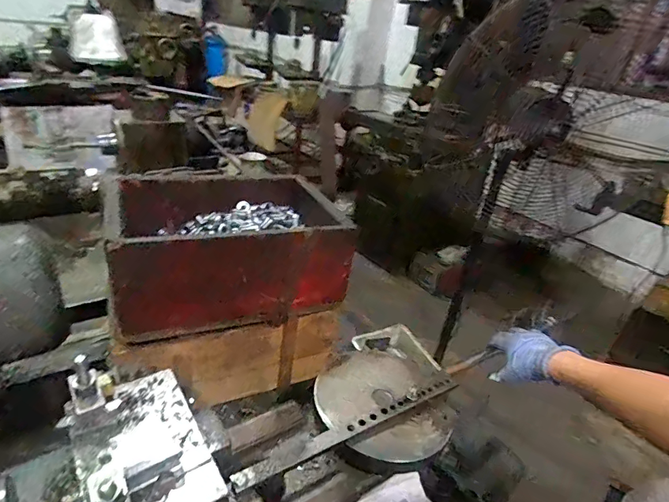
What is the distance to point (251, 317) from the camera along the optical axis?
0.639m

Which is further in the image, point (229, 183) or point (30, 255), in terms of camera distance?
point (229, 183)

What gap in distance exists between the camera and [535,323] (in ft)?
8.476

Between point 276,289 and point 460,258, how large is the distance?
234.5cm

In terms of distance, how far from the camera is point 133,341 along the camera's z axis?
0.571 m

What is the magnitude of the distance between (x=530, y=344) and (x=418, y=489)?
273 millimetres

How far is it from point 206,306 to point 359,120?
2.332m

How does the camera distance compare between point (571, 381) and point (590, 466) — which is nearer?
point (571, 381)

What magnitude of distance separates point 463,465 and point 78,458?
561mm

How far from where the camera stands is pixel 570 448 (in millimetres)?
1625

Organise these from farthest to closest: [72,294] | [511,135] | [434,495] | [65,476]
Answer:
[511,135] > [72,294] > [434,495] > [65,476]

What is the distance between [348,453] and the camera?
0.523 metres

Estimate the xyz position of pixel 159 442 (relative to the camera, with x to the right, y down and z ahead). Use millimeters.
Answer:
(-178, 194, 420)

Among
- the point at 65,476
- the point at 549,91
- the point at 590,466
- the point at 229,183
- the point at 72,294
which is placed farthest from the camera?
the point at 590,466

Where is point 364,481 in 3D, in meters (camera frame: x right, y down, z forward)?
(0.035, 0.278, 0.506)

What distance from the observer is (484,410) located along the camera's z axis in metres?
1.706

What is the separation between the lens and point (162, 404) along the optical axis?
1.507 ft

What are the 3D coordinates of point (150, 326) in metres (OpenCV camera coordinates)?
(-0.257, 0.105, 0.575)

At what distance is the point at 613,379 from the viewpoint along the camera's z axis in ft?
1.755

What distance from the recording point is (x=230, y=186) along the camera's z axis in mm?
790

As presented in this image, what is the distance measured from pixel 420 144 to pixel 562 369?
1.977 meters

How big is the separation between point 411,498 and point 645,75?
2.451 meters
